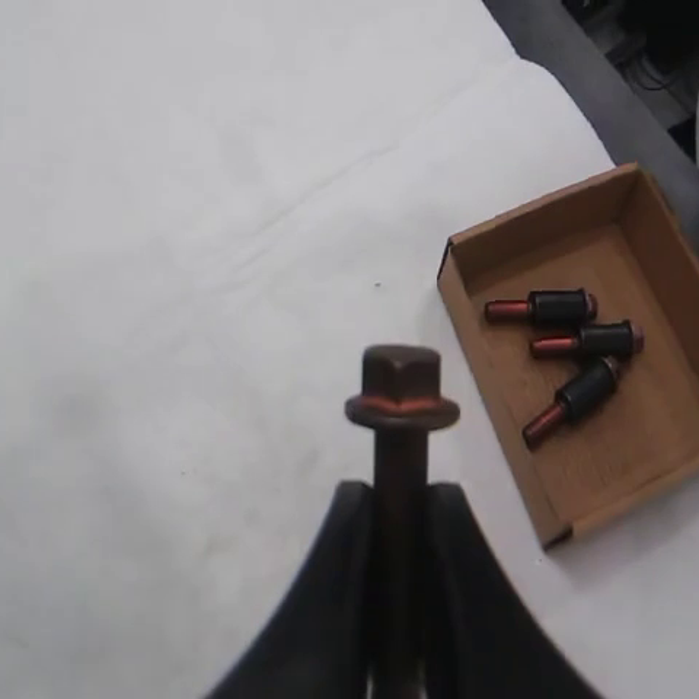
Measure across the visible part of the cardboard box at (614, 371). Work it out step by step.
Actual size ≈ 13.8 cm
Opposite edges: (539, 198), (665, 488)
Size in pixels = √((665 − 539)² + (488 − 198)²) = 316 px
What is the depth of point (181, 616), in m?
0.31
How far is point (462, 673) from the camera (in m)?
0.08
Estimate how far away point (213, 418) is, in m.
0.34
